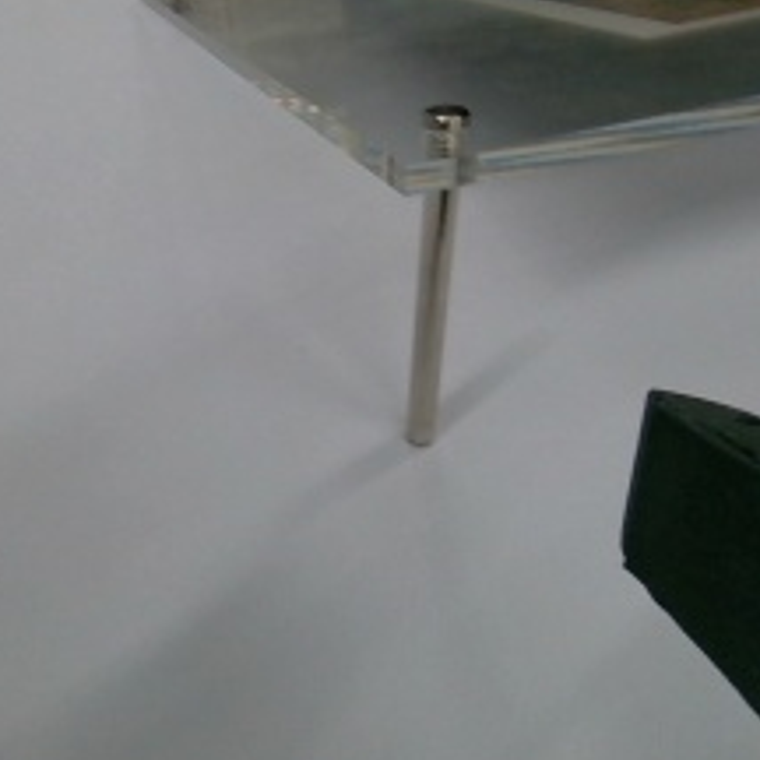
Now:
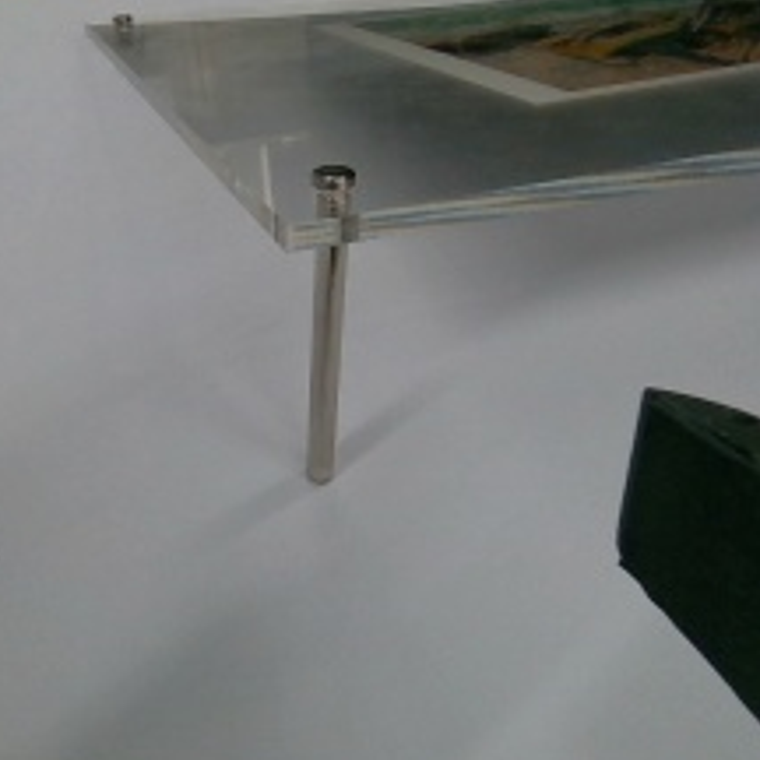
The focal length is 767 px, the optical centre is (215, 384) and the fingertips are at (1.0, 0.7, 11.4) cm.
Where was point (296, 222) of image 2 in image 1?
[409, 165]
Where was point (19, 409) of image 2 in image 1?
[85, 383]
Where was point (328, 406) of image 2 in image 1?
[433, 364]
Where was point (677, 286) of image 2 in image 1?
out of view
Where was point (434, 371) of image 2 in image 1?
[537, 326]
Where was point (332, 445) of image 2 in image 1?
[435, 405]
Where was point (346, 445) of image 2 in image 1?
[448, 404]
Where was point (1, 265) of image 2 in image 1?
[64, 238]
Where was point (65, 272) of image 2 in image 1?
[134, 242]
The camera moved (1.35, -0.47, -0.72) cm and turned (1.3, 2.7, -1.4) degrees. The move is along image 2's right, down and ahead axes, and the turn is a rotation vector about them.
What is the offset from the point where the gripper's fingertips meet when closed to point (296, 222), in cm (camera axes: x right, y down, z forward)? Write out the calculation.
In image 1: (409, 165)
Lens distortion: small
Corrected for the turn = (409, 165) rotated by (-1.3, -2.7, 1.4) degrees = (375, 190)
Parallax in x = 375 - 296 = 79 px
Pixels from centre = 375 - 215 = 160 px
Depth = (focal length · move right - pixels from centre · move ahead) / parallax = (767 · 1.35 - 160 · (-0.72)) / 79 = (1035.45 - (-115.2)) / 79 = 1150.65 / 79 = 14.6 cm
Right of the camera = (x - centre x) · depth / focal length = (296 - 215) · 14.6 / 767 = 1.5 cm
Down from the camera = (y - centre y) · depth / focal length = (222 - 384) · 14.6 / 767 = -3.1 cm
Offset = (right, down, depth) - fingertips = (1.5, -3.1, 14.6) - (1.0, 0.7, 11.4) = (0.5, -3.8, 3.2) cm
Between the fingers? no
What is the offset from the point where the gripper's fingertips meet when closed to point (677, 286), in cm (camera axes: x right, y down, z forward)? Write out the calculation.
In image 1: out of view, so can't triangulate
Depth by eye ≈ 21.7 cm
Right of the camera = (x - centre x) · depth / focal length = (677 - 215) · 21.7 / 767 = 13.1 cm
Down from the camera = (y - centre y) · depth / focal length = (286 - 384) · 21.7 / 767 = -2.8 cm
Offset = (right, down, depth) - fingertips = (13.1, -2.8, 21.7) - (1.0, 0.7, 11.4) = (12.1, -3.5, 10.3) cm
Between the fingers? no
